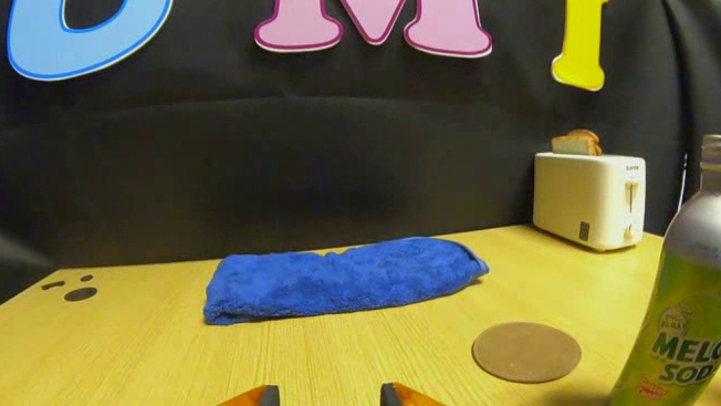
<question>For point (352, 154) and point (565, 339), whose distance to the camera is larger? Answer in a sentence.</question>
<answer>It's point (352, 154).</answer>
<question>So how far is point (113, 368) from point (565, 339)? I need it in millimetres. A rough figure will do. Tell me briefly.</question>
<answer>Somewhere around 415 millimetres.</answer>
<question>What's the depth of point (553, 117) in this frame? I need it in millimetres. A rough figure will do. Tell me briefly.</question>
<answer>About 587 millimetres.</answer>
